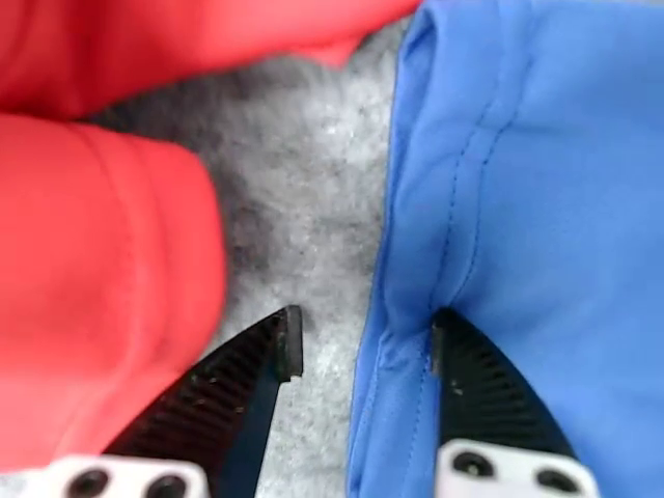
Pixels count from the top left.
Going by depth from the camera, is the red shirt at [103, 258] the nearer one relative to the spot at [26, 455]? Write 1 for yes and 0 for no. 1
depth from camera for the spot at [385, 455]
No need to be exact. 13 centimetres
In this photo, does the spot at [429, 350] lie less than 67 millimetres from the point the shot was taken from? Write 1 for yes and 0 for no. 0
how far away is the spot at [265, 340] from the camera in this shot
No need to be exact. 11 centimetres
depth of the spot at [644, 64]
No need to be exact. 9 centimetres
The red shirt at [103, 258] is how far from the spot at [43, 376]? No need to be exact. 2 centimetres
